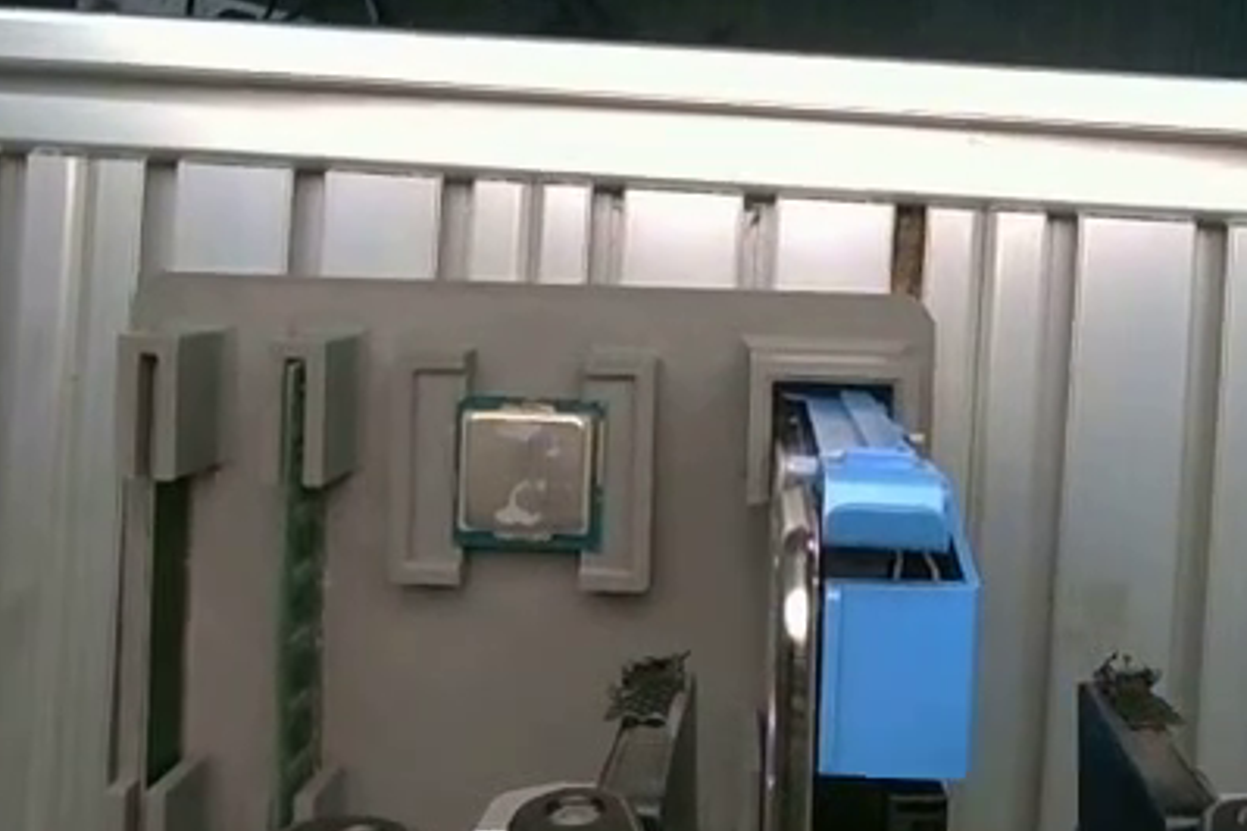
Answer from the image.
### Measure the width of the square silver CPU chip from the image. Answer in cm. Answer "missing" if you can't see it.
3.5 centimeters wide.

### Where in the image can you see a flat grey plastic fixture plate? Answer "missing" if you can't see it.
(701, 363)

